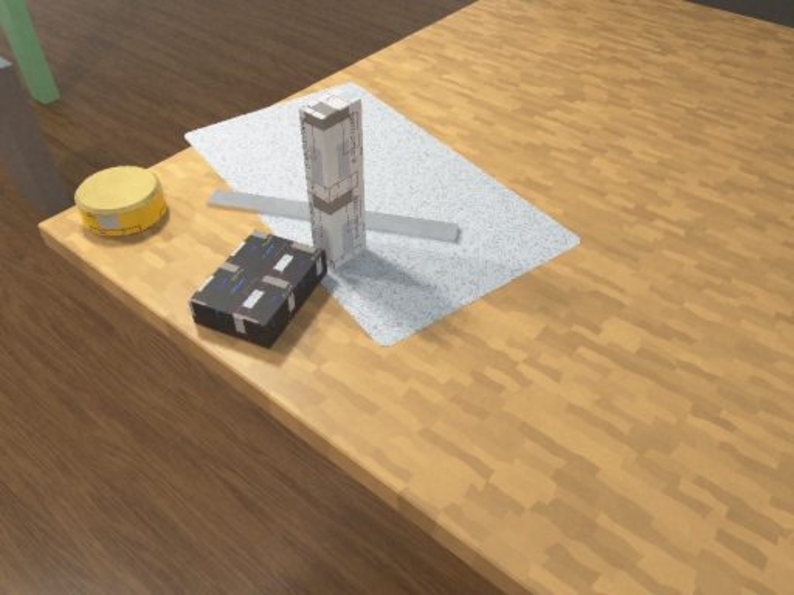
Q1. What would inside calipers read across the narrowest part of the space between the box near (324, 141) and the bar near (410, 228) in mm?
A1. 16 mm

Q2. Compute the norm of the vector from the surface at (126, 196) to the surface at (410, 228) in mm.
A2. 290 mm

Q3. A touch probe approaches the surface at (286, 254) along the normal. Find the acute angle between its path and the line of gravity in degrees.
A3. 0°

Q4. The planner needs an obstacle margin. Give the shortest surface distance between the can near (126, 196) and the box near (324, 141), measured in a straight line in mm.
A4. 175 mm

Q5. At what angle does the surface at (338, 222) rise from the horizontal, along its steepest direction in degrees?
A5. 90°

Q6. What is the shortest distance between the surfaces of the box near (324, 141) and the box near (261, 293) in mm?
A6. 6 mm

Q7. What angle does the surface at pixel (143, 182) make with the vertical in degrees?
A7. 90°

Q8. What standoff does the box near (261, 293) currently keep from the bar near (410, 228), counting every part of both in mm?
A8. 60 mm

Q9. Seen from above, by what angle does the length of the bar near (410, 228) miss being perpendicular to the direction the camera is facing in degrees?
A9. 13°

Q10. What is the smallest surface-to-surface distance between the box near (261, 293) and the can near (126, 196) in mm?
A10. 120 mm

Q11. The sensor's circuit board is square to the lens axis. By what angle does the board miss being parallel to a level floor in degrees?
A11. 46°

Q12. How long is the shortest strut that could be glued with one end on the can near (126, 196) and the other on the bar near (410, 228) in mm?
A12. 41 mm

